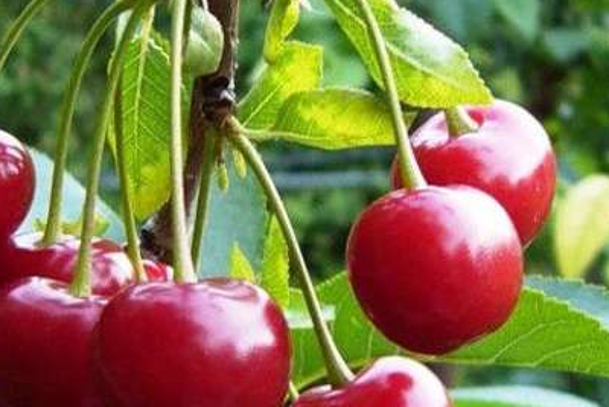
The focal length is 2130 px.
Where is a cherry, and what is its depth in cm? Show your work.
Position in the image: (194, 365)
Endpoints: (93, 352), (288, 374)
Size in pixels = √((288 - 93)² + (374 - 352)²) = 196 px
Actual size ≈ 2.1 cm
Depth = focal length · actual size / size in pixels = 2130 · 2.1 / 196 = 22.8 cm
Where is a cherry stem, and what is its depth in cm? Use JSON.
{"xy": [177, 110], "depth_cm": 23.9}
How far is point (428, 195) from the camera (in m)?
0.24
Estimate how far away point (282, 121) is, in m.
0.28
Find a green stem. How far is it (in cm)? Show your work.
Position in the image: (296, 255)
Endpoints: (232, 118), (344, 383)
Size in pixels = √((344 - 232)² + (383 - 118)²) = 288 px
Actual size ≈ 3.4 cm
Depth = focal length · actual size / size in pixels = 2130 · 3.4 / 288 = 25.1 cm
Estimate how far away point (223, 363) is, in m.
0.23
